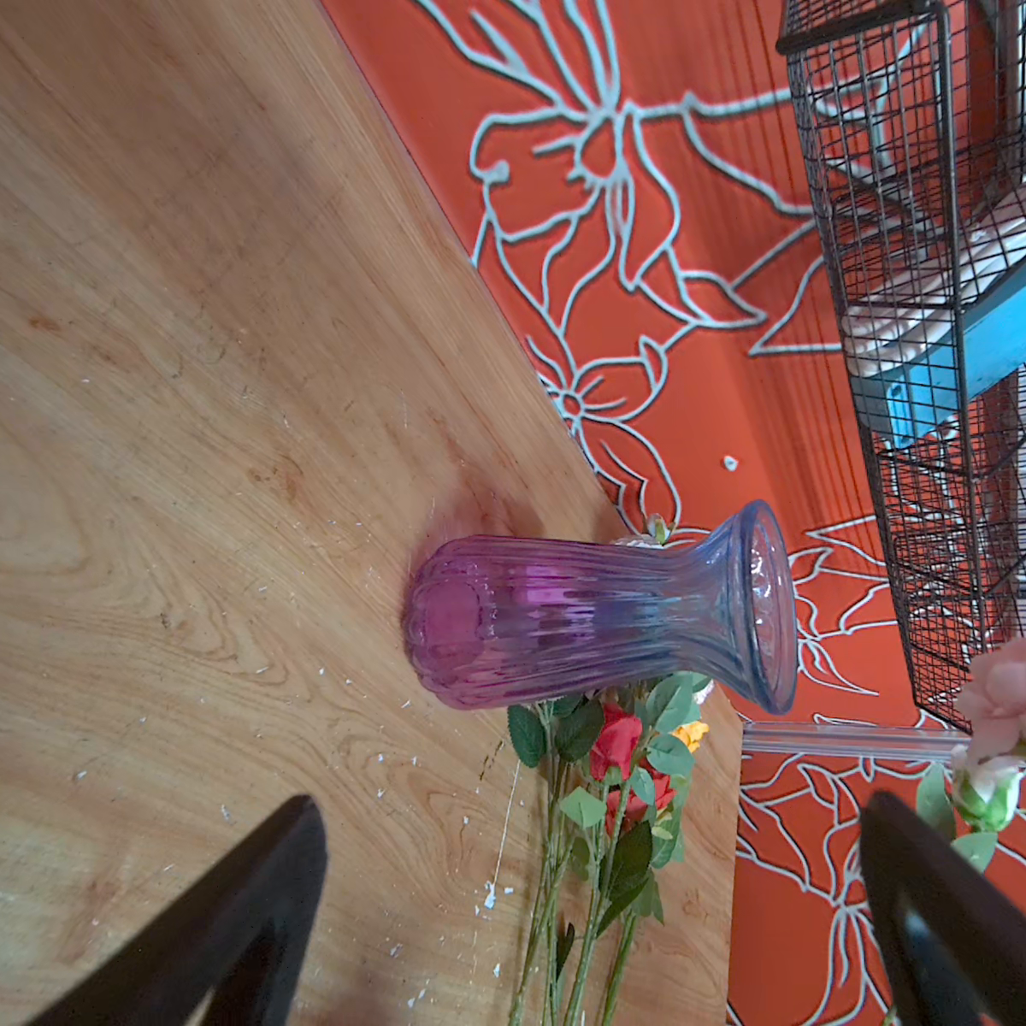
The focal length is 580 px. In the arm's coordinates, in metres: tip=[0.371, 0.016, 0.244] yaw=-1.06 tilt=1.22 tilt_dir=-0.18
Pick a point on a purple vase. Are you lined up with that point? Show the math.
Purple vase: pixel (532, 617)
Going straight down, the gripper lands at: (7, 770)
Offset right in the picture ≈ 0.174 m
Offset up in the picture ≈ 0.063 m
Picture right, in the arm's axes = (cos(yaw), sin(yaw)) = (cos(-1.06), sin(-1.06)) = (0.489, -0.872)
Picture up, in the arm's axes = (-sin(yaw), cos(yaw)) = (0.872, 0.489)
Move = offset right · picture right + offset up · picture up = 0.174 · (0.489, -0.872) + 0.063 · (0.872, 0.489) = (0.140, -0.121) m
New position = tip + move = (0.371, 0.016) + (0.140, -0.121) = (0.511, -0.105) m
Distance to move = √(0.140² + (-0.121)²) = 0.185 m
Lined up (within 0.02 m)? 0.185 ≥ 0.02, so no
